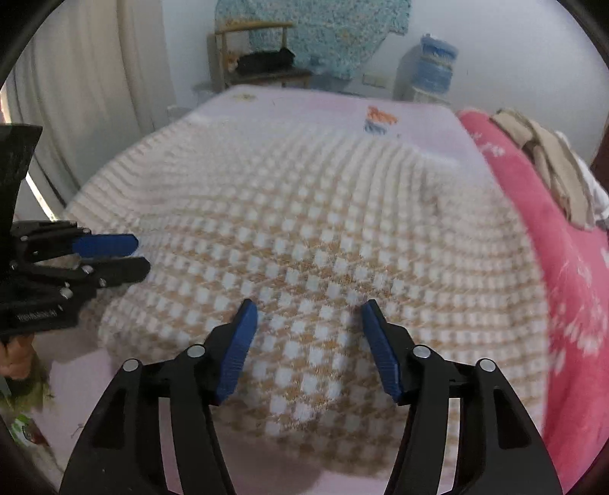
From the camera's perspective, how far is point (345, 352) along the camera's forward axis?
106mm

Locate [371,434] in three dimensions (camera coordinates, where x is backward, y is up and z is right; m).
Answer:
(-0.083, -0.083, 0.029)

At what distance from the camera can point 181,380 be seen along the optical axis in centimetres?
6.2

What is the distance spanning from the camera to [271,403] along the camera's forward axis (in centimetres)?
9.0

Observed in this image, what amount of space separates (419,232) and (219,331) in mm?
135

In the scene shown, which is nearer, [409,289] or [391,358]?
[391,358]

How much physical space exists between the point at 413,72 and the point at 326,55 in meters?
0.605

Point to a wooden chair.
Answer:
(254,26)

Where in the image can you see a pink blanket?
(563, 267)

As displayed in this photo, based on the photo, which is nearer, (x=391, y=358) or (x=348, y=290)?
(x=391, y=358)

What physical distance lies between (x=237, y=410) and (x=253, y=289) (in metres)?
0.063

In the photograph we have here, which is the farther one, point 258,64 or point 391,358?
point 258,64

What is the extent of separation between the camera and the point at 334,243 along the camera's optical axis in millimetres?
137

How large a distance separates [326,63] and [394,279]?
1764 millimetres

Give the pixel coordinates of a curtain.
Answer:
(95,76)

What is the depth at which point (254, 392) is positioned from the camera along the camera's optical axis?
9.2 centimetres

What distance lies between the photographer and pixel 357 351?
0.107m

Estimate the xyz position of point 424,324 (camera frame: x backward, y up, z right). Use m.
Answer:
(-0.115, -0.038, 0.063)

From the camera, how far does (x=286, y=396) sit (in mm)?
92

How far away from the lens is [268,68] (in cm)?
87.5

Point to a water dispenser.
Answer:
(434, 69)
